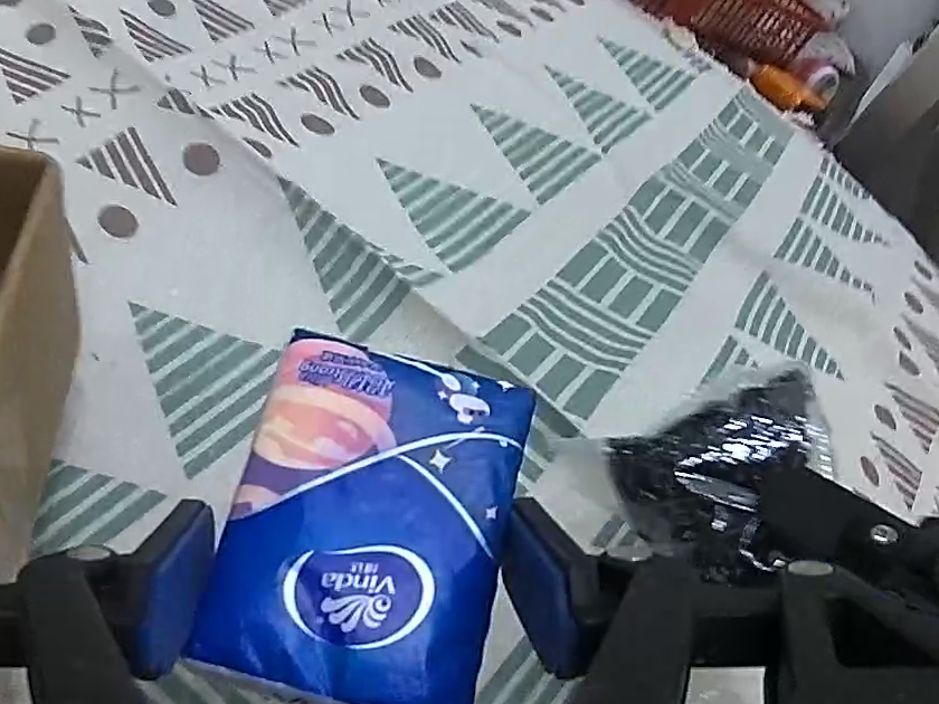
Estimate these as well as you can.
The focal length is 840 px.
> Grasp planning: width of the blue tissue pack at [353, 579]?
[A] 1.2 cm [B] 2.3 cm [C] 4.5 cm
[C] 4.5 cm
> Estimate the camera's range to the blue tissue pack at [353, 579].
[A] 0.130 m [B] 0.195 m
[A] 0.130 m
